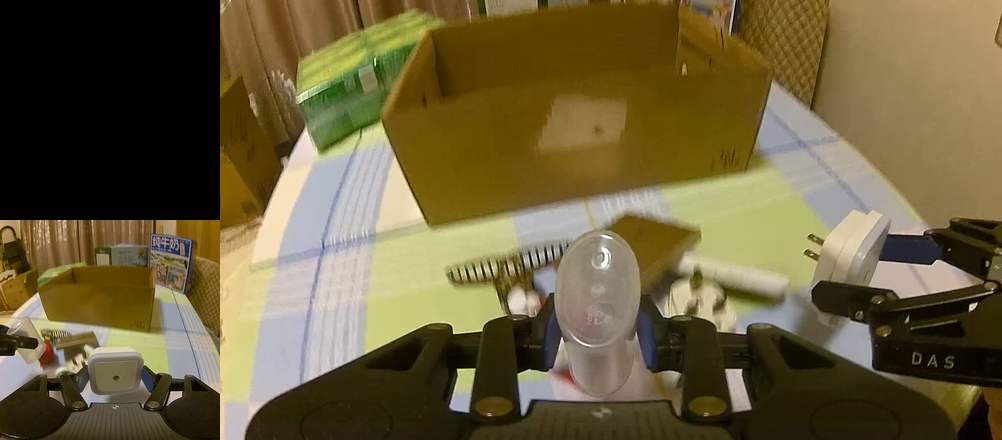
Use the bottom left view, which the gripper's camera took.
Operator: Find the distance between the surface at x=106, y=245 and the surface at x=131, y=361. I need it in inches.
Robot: 62.0 in
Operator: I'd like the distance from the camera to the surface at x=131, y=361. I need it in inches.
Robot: 4.8 in
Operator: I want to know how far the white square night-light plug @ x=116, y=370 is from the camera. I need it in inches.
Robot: 4.8 in
